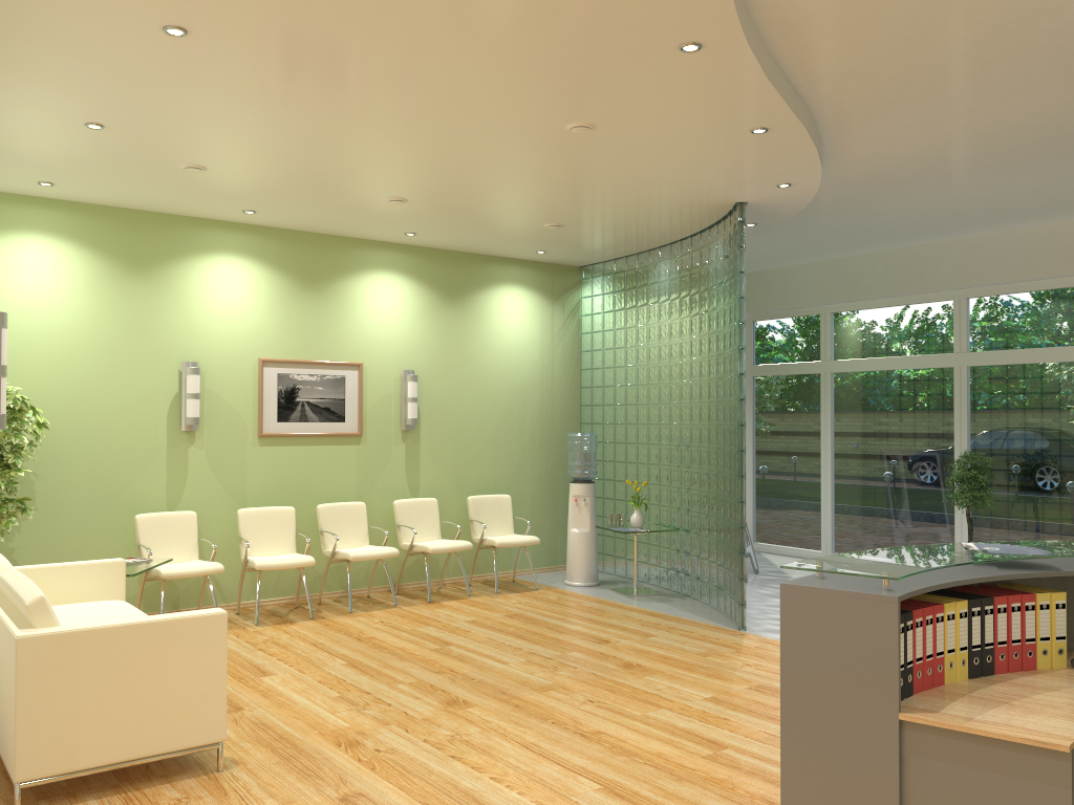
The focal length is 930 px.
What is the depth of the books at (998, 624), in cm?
353.1
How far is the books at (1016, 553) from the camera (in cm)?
356.1
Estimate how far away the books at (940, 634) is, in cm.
335.9
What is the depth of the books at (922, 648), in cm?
333.5
